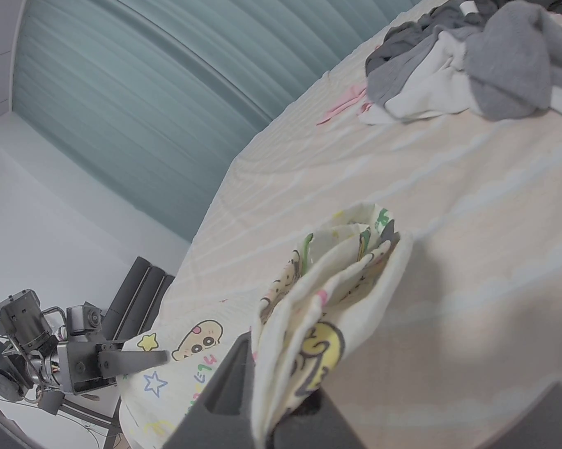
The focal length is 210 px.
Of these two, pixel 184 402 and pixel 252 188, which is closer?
pixel 184 402

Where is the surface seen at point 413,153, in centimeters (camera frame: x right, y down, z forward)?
(17.1, -9.0, 24.4)

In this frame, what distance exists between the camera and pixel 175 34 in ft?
3.086

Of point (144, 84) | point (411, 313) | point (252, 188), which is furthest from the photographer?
point (144, 84)

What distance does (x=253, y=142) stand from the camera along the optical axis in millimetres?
1194

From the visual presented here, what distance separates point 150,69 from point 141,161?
817 millimetres

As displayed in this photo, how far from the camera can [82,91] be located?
3.633 feet

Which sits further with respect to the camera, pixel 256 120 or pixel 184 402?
pixel 256 120

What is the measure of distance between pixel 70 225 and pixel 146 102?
4.923 feet

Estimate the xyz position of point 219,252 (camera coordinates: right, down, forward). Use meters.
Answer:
(-0.163, 0.076, 0.549)

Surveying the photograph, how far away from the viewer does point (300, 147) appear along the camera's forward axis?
550 millimetres

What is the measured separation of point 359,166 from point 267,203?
24.2 centimetres

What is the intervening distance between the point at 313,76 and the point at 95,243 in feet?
8.033

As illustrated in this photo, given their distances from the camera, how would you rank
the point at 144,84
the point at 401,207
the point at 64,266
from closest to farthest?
the point at 401,207 < the point at 144,84 < the point at 64,266

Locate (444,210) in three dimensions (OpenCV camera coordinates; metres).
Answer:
(0.156, -0.013, 0.178)

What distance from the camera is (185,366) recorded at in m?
0.141

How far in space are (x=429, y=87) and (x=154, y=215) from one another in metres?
2.409

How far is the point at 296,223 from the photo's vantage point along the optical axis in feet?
1.183

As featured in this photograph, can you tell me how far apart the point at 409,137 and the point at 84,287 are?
2.467 metres

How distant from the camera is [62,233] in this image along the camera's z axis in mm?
1454

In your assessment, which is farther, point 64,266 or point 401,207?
point 64,266

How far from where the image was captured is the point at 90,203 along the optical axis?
159.1 cm

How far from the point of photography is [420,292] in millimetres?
156
